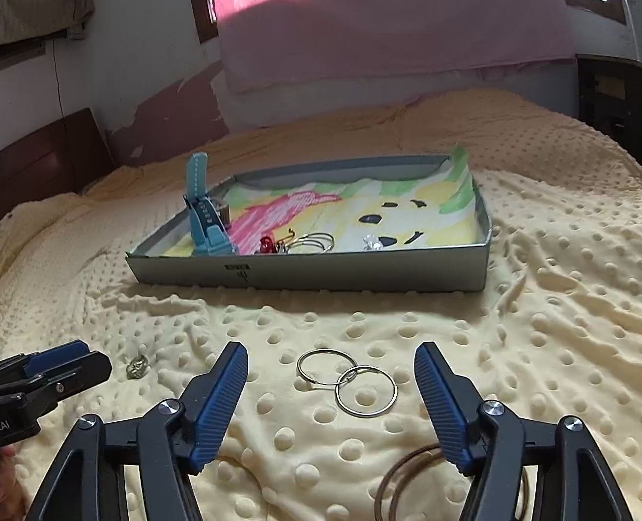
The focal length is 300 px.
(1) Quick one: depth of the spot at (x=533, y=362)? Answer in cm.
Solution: Maybe 12.6 cm.
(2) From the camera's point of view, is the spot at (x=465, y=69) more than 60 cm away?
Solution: Yep
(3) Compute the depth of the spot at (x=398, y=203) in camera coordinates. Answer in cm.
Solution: Roughly 32.1 cm.
